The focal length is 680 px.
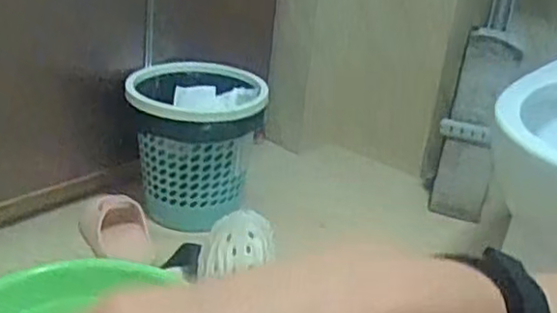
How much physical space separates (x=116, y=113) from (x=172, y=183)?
19.5cm

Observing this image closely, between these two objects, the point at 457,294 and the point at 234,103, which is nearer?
the point at 457,294

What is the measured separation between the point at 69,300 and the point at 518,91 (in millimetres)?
757

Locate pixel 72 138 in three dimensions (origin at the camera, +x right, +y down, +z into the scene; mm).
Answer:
(-403, -35, 1339)

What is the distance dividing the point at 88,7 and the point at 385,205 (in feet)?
2.317

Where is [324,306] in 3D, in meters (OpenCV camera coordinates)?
(0.014, 0.047, 0.211)

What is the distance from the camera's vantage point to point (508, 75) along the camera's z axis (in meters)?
1.344

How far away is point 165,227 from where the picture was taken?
4.226ft

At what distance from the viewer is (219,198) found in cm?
126.7

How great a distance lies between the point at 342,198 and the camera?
143.4 centimetres

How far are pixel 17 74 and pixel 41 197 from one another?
234mm

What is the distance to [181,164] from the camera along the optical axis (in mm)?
1211

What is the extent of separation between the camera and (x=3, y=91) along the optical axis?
1.278 meters

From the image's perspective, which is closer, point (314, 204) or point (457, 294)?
point (457, 294)

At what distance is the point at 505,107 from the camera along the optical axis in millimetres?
1056

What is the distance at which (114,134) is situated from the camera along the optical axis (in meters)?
1.340

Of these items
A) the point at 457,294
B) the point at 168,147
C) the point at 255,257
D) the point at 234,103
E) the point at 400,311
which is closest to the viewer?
the point at 400,311

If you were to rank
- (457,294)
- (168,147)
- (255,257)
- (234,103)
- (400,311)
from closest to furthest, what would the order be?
1. (400,311)
2. (457,294)
3. (255,257)
4. (168,147)
5. (234,103)

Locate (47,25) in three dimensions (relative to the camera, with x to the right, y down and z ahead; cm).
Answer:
(-41.7, -23.7, 123.3)

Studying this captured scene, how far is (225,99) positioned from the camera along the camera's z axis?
1340mm

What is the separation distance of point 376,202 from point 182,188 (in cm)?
43.2

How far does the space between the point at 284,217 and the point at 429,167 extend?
0.372 meters

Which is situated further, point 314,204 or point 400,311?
point 314,204
